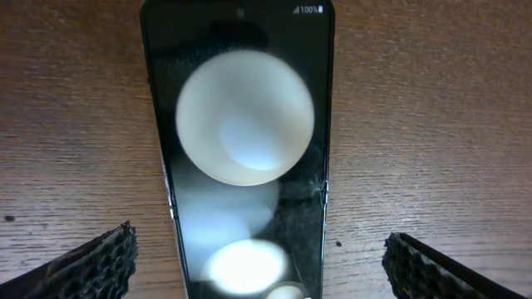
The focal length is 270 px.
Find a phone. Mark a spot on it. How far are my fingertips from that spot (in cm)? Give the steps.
Where the fingertips would meet: at (263, 245), depth: about 9.5 cm
Phone: at (238, 52), depth: about 10.1 cm
Forward = object depth - fingertip depth = 10.1 - 9.5 = 0.6 cm
Right of the fingertips: about -0.9 cm
Down from the fingertips: about -7.0 cm
Total distance = sqrt(forward^2 + right^2 + down^2) = sqrt(0.6^2 + (-0.9)^2 + (-7.0)^2) = 7.1 cm
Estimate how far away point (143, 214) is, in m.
0.13
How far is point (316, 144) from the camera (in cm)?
11.9
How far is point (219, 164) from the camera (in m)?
0.12
